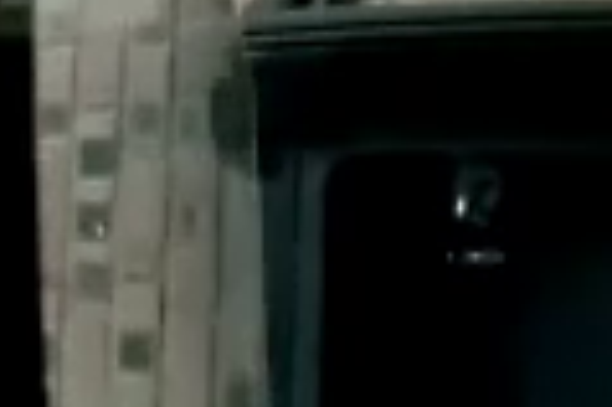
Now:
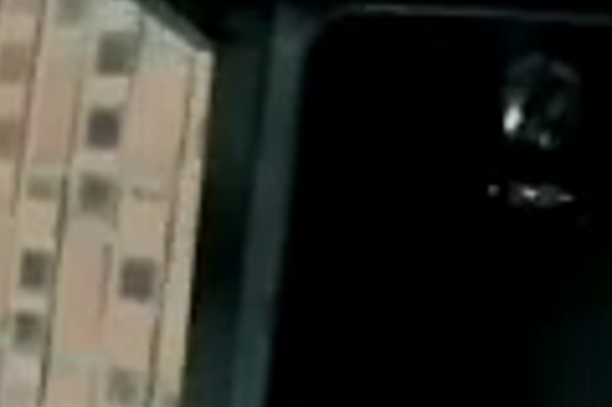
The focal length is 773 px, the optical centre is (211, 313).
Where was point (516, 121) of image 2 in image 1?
[464, 209]
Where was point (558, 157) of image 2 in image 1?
[491, 229]
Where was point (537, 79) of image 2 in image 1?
[476, 181]
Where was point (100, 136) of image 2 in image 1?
[90, 229]
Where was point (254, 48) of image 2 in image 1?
[289, 183]
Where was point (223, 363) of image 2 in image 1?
[289, 399]
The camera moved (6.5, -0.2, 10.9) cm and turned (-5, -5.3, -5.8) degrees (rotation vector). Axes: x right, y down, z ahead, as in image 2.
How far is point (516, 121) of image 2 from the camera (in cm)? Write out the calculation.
Match in image 1: (464, 209)
Lens distortion: too large to triangulate
Depth by eye: about 25.1 cm
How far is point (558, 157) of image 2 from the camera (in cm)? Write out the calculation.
Match in image 1: (491, 229)
Lens distortion: too large to triangulate
Depth by eye: about 25.5 cm
